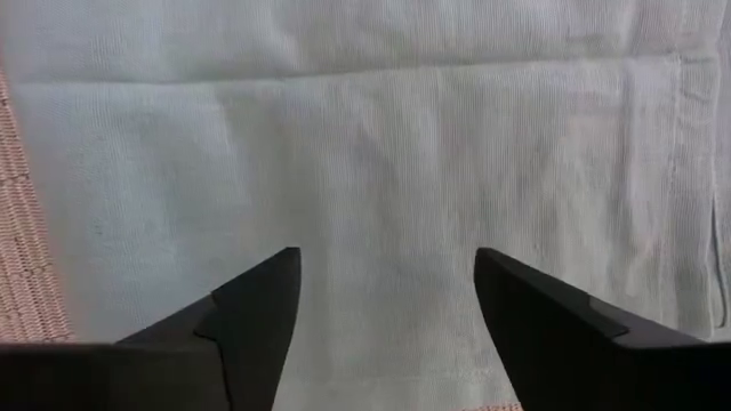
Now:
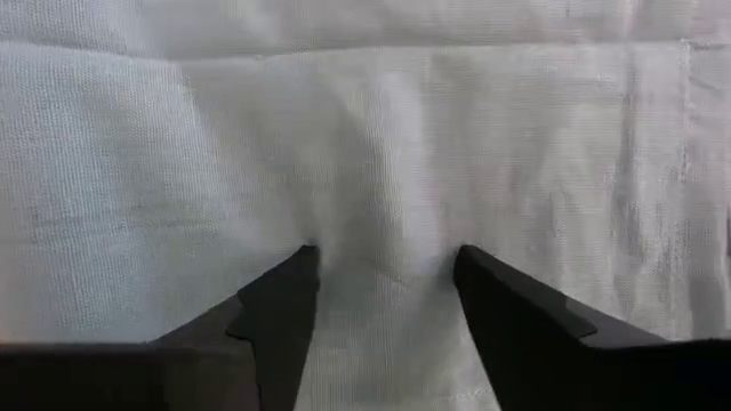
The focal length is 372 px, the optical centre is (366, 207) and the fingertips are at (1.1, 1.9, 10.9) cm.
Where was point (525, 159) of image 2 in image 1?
[530, 166]
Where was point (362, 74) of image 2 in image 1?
[379, 93]
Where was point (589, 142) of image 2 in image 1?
[587, 150]
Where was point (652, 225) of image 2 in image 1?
[644, 223]
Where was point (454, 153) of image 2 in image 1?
[464, 163]
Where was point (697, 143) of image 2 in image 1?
[686, 149]
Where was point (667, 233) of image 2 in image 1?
[657, 229]
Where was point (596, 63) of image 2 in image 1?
[594, 78]
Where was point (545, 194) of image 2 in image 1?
[547, 198]
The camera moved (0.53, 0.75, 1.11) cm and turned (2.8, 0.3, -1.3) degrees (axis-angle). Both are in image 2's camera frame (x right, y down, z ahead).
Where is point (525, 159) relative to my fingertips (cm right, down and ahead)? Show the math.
In image 1: (530, 166)
Lens distortion: small
Corrected for the turn = (530, 166) rotated by (-2.8, -0.3, 1.3) degrees = (528, 188)
Parallax in y = 188 − 159 = 29 px
Pixels from centre = 188 − 207 = -19 px
Depth = (focal length × move down − pixels from centre × move ahead) ÷ parallax = (372 × 0.75 − (-19) × 1.11) ÷ 29 = (279 − (-21.09)) ÷ 29 = 300.09 ÷ 29 = 10.3 cm
Right of the camera = (x − centre x) × depth ÷ focal length = (525 − 366) × 10.3 ÷ 372 = 4.4 cm
Down from the camera = (y − centre y) × depth ÷ focal length = (159 − 207) × 10.3 ÷ 372 = -1.3 cm
From the fingertips = (right, down, depth) − fingertips = (4.4, -1.3, 10.3) − (1.1, 1.9, 10.9) = (3.3, -3.2, -0.6) cm
Would the fingertips close on that exact spot? no
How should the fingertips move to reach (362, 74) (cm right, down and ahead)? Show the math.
In image 1: (379, 93)
Lens distortion: small
Corrected for the turn = (379, 93) rotated by (-2.8, -0.3, 1.3) degrees = (379, 113)
Parallax in y = 113 − 74 = 39 px
Pixels from centre = 113 − 207 = -94 px
Depth = (focal length × move down − pixels from centre × move ahead) ÷ parallax = (372 × 0.75 − (-94) × 1.11) ÷ 39 = (279 − (-104.34)) ÷ 39 = 383.34 ÷ 39 = 9.8 cm
Right of the camera = (x − centre x) × depth ÷ focal length = (362 − 366) × 9.8 ÷ 372 = -0.1 cm
Down from the camera = (y − centre y) × depth ÷ focal length = (74 − 207) × 9.8 ÷ 372 = -3.5 cm
From the fingertips = (right, down, depth) − fingertips = (-0.1, -3.5, 9.8) − (1.1, 1.9, 10.9) = (-1.2, -5.4, -1.1) cm
Would the fingertips close on that exact spot? no
